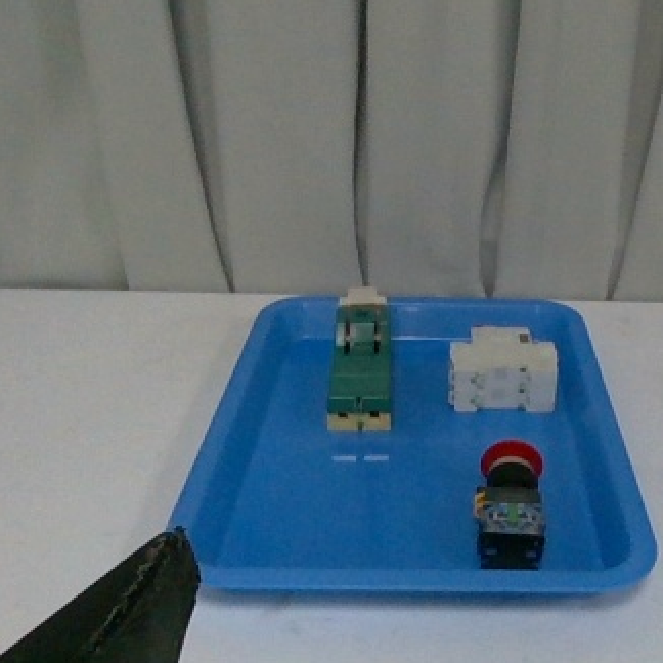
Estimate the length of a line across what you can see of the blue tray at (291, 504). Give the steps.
Actual span ≈ 26.2 cm
Opposite edges: (204, 443), (623, 448)
Span in the image = √((623 − 204)² + (448 − 443)²) = 419 px
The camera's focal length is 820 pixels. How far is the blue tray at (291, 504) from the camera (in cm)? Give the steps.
Distance from the camera = focal length × actual span / span in the image = 820 × 26.2 / 419 = 51.3 cm
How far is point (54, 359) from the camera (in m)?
0.664
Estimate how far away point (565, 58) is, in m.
0.619
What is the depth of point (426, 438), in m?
0.576
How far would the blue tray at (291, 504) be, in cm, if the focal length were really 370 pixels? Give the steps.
Distance from the camera = focal length × actual span / span in the image = 370 × 26.2 / 419 = 23.1 cm
